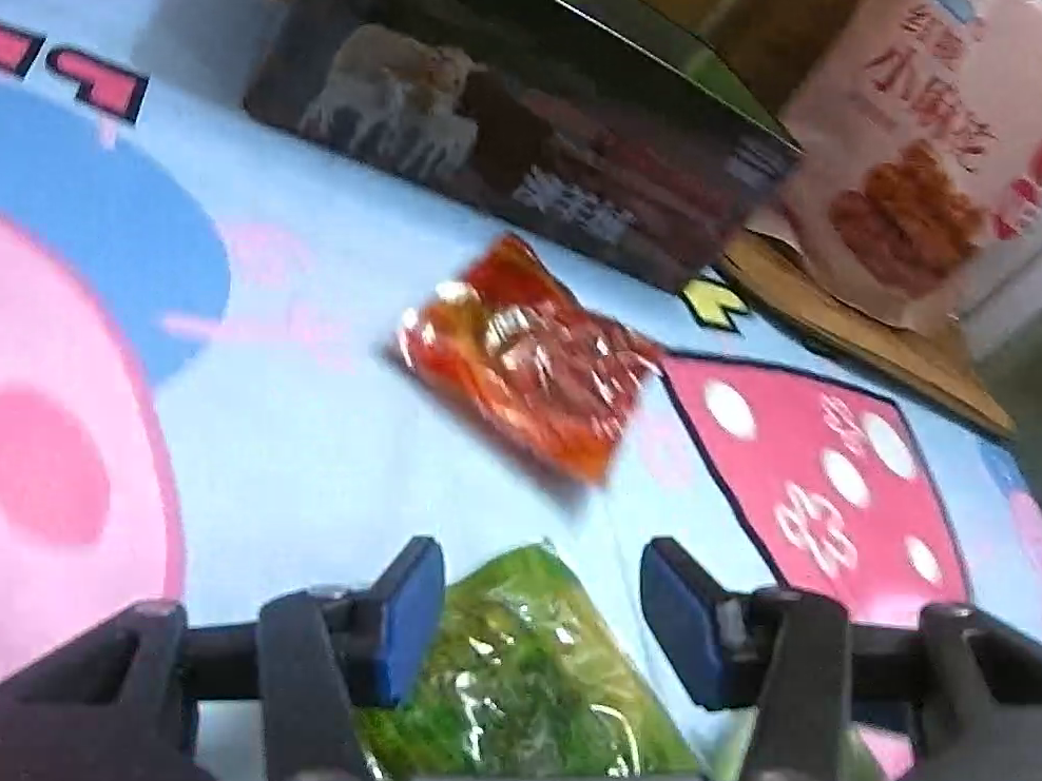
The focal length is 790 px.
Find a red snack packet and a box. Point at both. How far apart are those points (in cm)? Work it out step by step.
Red snack packet: pixel (504, 337), depth ≈ 23.0 cm
Box: pixel (445, 46), depth ≈ 23.5 cm
Difference in the image plane ≈ 9.7 cm
Depth difference = 23.5 - 23.0 = 0.5 cm
Distance = sqrt(difference in the image plane^2 + depth difference^2) = sqrt(9.7^2 + 0.5^2) = 9.7 cm
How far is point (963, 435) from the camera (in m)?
0.465
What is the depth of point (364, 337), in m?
0.207
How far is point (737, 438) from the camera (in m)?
0.289
